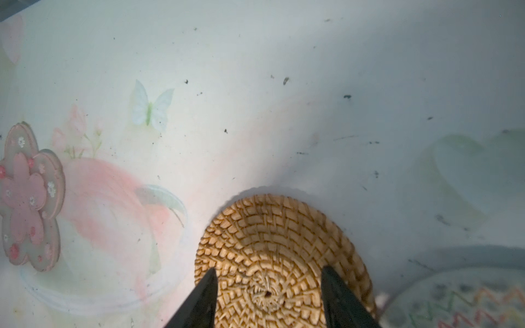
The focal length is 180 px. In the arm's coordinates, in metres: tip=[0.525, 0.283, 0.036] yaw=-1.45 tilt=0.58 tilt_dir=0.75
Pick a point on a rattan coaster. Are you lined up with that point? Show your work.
Rattan coaster: at (278, 243)
Where the gripper would land: (271, 266)
Gap right in the picture ~ 0.003 m
Gap up in the picture ~ 0.012 m
Picture right, in the arm's axes = (cos(yaw), sin(yaw)) = (cos(-1.45), sin(-1.45)) = (0.121, -0.993)
Picture up, in the arm's axes = (-sin(yaw), cos(yaw)) = (0.993, 0.121)
Move = gap right * picture right + gap up * picture up = 0.003 * (0.121, -0.993) + 0.012 * (0.993, 0.121) = (0.012, -0.002) m
Target = tip + move = (0.525, 0.283) + (0.012, -0.002) = (0.537, 0.281) m
Length of the move = sqrt(0.012**2 + (-0.002)**2) = 0.012 m
Lined up (within 0.02 m)? 0.012 < 0.02, so yes
